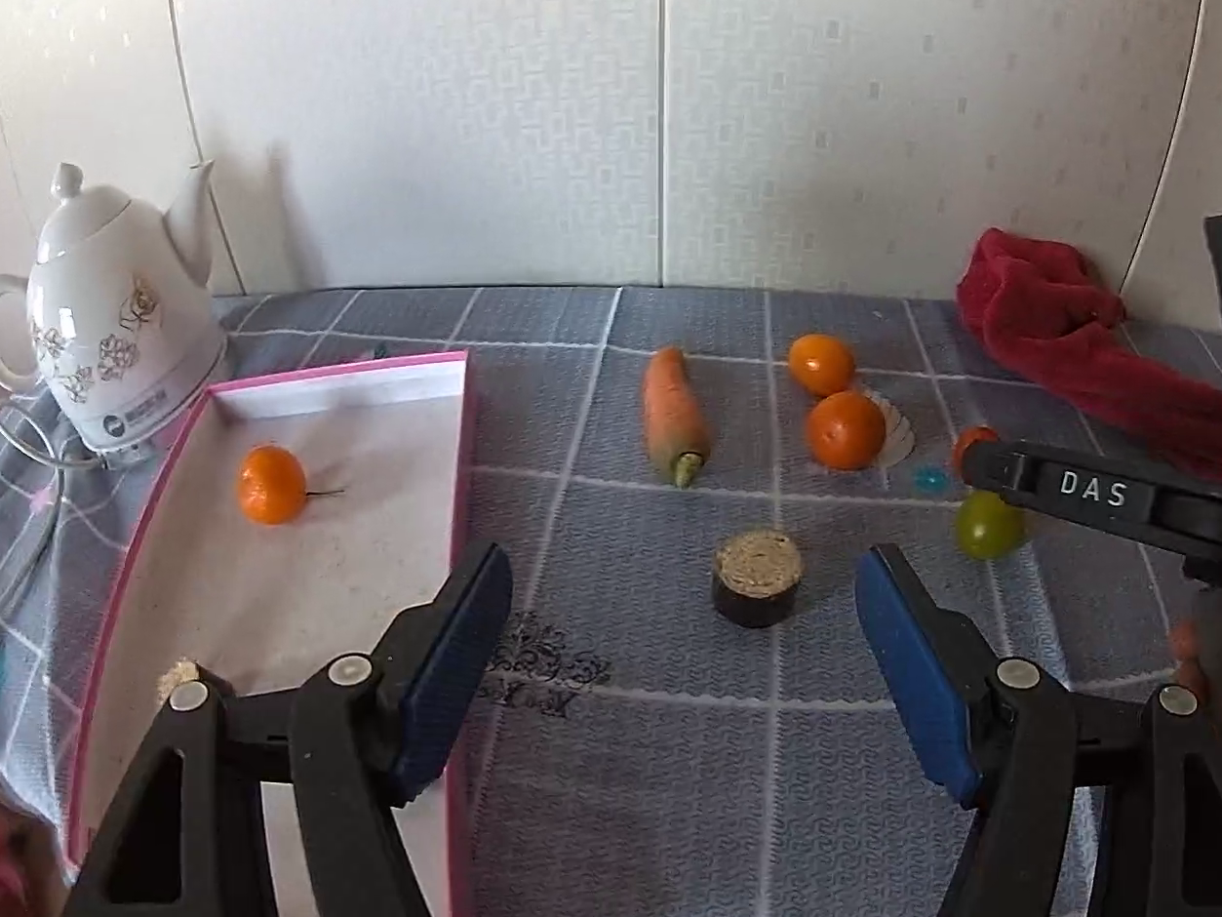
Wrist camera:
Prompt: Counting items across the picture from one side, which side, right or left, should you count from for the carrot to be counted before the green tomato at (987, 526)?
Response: left

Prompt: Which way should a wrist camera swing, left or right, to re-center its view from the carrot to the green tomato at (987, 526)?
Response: right

